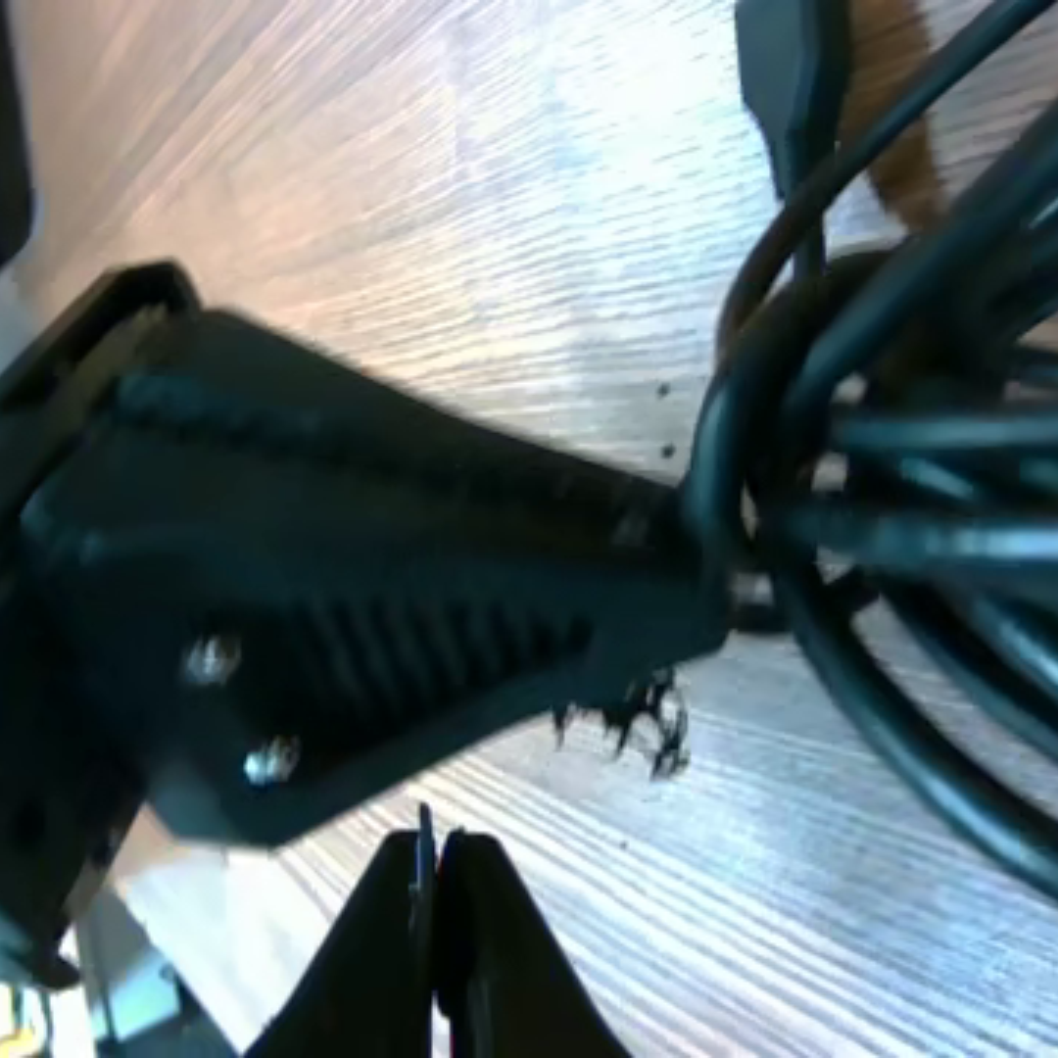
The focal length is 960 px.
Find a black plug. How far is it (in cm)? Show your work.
Pixel: (797, 116)
Endpoints: (745, 99), (841, 99)
Size in pixels = 841 − 745 = 96 px
True size ≈ 1.7 cm
Depth = focal length × true size / size in pixels = 960 × 1.7 / 96 = 17.0 cm
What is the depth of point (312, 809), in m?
0.128
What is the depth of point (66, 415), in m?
0.118
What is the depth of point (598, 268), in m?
0.230
